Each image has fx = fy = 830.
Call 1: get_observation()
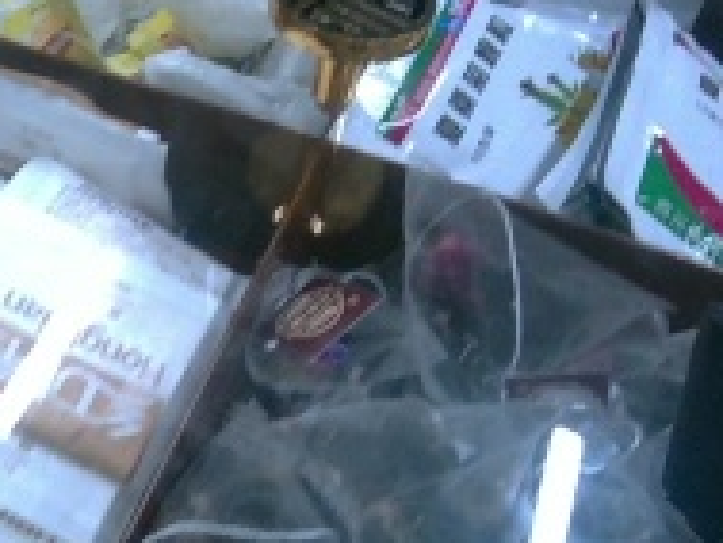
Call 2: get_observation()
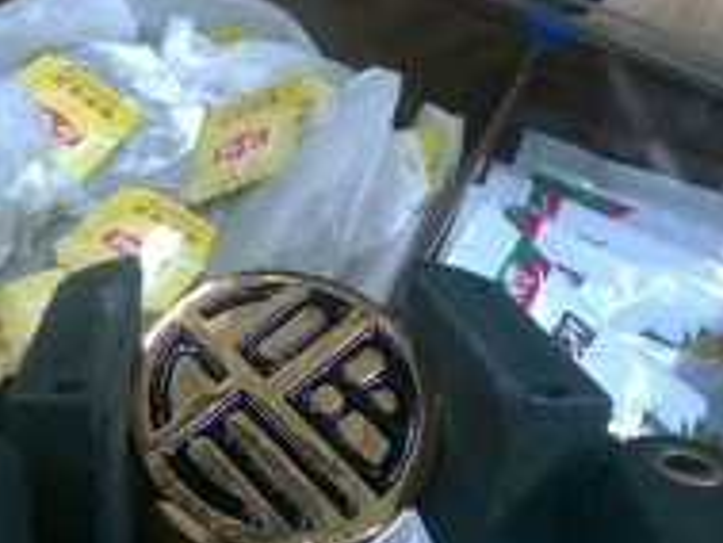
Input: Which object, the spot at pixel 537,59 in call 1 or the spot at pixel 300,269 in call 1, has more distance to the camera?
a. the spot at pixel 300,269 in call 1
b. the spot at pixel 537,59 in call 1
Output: b
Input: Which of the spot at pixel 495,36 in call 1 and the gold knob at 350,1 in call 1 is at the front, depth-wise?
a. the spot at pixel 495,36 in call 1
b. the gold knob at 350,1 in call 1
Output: b
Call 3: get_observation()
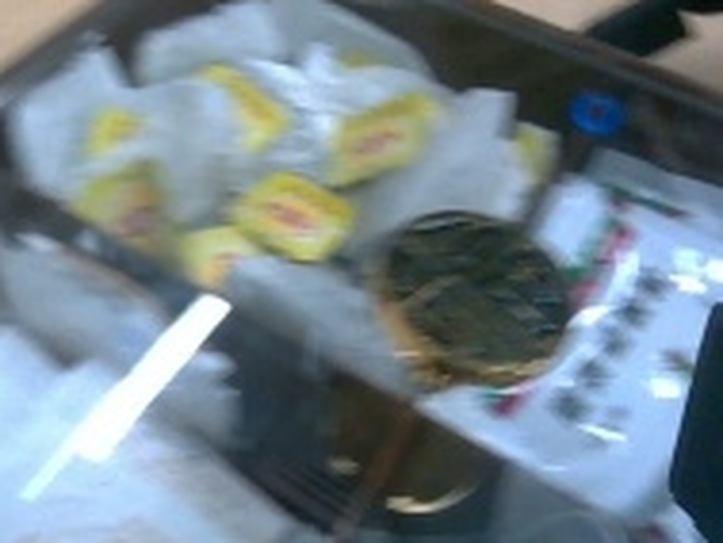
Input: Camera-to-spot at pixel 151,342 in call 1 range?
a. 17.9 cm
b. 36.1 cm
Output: a
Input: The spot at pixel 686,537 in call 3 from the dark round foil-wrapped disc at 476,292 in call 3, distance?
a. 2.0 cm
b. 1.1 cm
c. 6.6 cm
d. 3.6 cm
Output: c
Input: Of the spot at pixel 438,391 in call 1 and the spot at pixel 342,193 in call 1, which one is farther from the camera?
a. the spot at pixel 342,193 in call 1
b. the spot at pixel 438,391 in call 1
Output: a
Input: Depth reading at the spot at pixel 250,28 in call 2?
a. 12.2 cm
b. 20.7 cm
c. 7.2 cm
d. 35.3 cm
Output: b
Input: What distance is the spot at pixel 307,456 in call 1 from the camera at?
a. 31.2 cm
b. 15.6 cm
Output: b
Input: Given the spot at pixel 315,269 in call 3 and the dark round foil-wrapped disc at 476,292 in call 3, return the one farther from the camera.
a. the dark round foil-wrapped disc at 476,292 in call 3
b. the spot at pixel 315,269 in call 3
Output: b
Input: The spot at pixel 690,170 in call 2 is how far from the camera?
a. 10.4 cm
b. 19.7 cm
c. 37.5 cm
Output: b
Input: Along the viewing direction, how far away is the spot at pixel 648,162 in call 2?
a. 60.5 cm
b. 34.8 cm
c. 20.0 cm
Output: c
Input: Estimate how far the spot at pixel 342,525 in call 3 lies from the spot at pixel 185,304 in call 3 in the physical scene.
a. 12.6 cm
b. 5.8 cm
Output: b
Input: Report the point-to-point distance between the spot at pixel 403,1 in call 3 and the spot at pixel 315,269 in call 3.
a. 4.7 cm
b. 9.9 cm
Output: b
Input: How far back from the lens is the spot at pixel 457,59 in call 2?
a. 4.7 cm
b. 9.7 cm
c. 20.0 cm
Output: c
